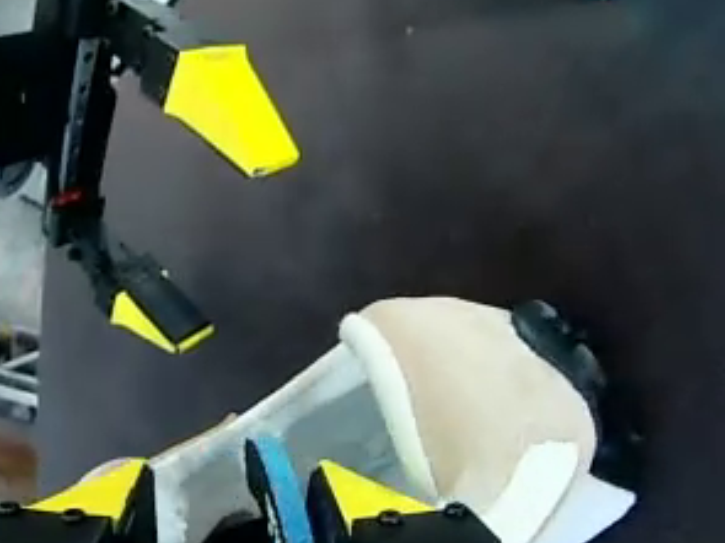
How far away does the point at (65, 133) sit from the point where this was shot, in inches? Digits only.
7.3

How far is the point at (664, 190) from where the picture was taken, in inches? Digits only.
7.3

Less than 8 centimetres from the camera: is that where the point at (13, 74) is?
No.

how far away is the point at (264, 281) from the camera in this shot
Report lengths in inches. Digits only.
12.8

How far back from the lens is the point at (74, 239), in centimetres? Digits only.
20.6

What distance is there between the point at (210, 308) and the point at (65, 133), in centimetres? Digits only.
18.8

